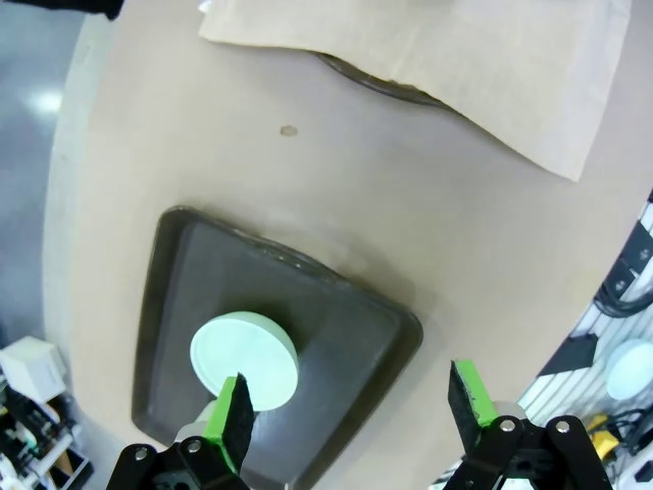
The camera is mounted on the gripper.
camera depth of the mint bowl at [246, 359] (inches) = 13.9
camera proximity the point at [139, 361] vs the point at [366, 308] = point at [366, 308]
the bare tray at [337, 317] / the point at [24, 231] distance (inches) = 79.7
range the point at [558, 339] to the mint bowl at [246, 359] (inches) = 13.2
the point at [558, 339] observed depth (inches) = 13.7
the bare tray at [337, 317] depth estimate (inches) = 14.7
sensor-to-point at [24, 231] distance (inches) = 60.6
